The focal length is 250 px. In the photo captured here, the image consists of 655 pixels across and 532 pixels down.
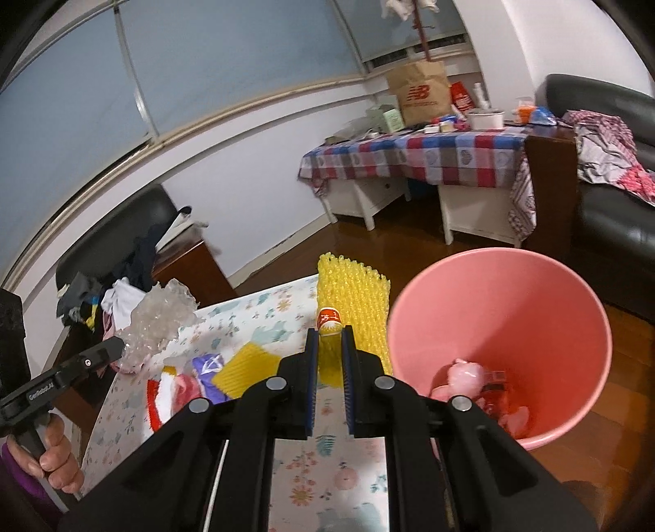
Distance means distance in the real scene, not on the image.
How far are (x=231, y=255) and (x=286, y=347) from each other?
1.289 m

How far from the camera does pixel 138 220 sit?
0.893 m

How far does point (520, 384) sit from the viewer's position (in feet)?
0.830

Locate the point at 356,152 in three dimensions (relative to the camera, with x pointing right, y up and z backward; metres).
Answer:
(0.135, 0.588, -1.155)

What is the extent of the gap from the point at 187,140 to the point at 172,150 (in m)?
0.095

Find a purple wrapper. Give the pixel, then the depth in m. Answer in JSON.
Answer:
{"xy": [208, 366], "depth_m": 0.280}

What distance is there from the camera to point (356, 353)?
9.5 cm

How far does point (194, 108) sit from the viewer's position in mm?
1008

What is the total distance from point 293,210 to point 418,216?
794 millimetres

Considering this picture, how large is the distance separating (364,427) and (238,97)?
1.574 meters

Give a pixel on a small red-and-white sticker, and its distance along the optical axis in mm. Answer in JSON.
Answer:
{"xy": [329, 319], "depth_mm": 126}

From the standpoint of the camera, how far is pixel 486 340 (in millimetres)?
306

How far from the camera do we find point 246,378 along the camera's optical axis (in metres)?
0.239

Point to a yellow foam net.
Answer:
(360,302)

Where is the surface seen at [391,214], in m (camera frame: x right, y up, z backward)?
(0.403, 0.367, -1.595)

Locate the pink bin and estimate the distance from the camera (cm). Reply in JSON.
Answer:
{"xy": [499, 343], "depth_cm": 29.2}

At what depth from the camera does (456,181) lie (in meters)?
0.839

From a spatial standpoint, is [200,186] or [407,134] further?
[200,186]

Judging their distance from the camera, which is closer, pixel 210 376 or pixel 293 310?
pixel 210 376

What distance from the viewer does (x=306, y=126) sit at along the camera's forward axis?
1.464 m

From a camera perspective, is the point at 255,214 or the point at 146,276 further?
the point at 255,214

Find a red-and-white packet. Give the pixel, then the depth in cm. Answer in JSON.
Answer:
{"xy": [164, 393], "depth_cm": 23.1}
